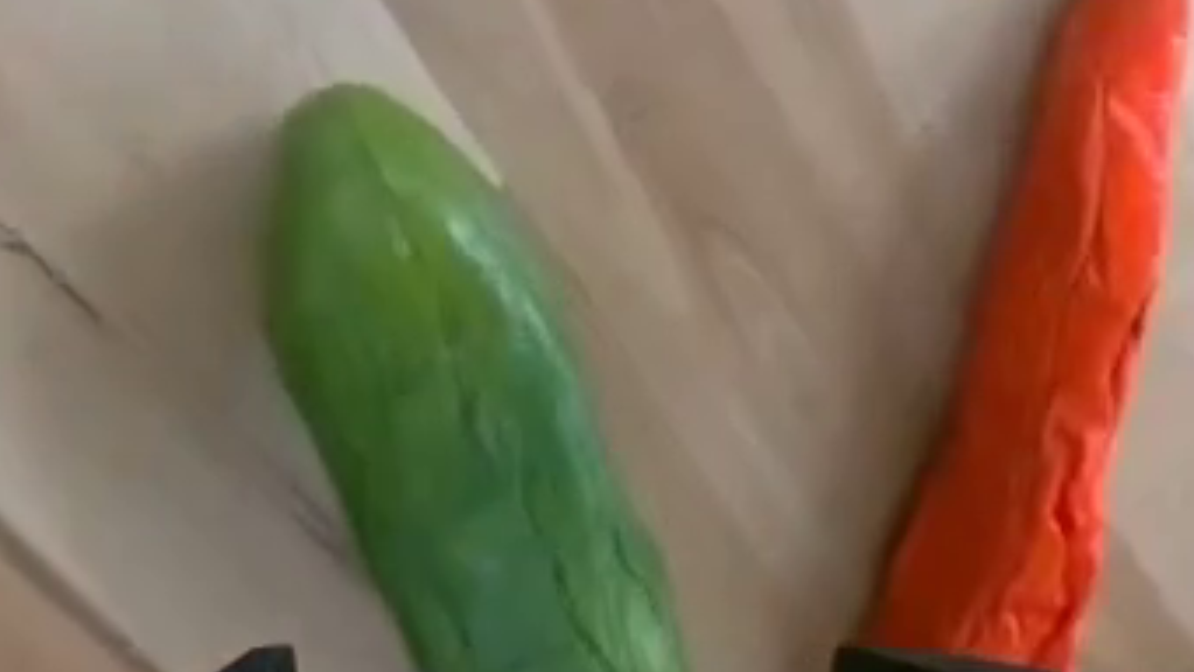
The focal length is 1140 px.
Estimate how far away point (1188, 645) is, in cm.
21.4
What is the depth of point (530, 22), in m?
0.153
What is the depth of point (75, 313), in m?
0.160
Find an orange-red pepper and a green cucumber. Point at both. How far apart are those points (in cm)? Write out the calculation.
Orange-red pepper: at (1045, 355), depth ≈ 16.3 cm
Green cucumber: at (481, 579), depth ≈ 14.6 cm
Gap across the image ≈ 8.7 cm
Depth gap = 16.3 − 14.6 = 1.7 cm
Straight-line distance = √(gap across the image² + depth gap²) = √(8.7² + 1.7²) = 8.9 cm
